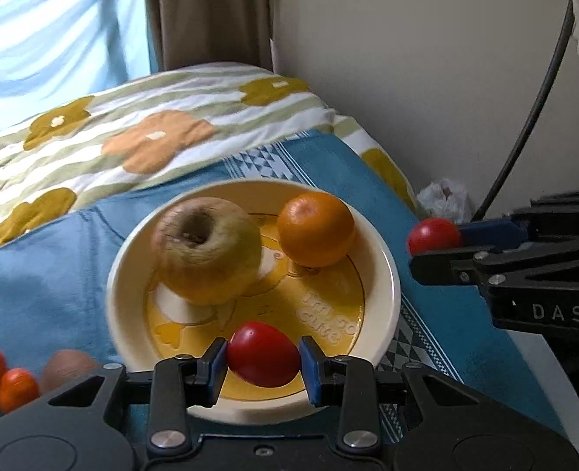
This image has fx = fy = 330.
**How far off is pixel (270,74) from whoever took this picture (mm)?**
1104 mm

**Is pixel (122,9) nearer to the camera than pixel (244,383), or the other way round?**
Pixel (244,383)

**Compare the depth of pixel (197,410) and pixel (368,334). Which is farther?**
Pixel (368,334)

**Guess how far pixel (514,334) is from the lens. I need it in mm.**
204 mm

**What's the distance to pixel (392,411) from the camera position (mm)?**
177 mm

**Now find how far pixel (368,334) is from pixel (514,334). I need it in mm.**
129 mm

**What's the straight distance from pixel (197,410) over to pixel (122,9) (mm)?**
1587 mm

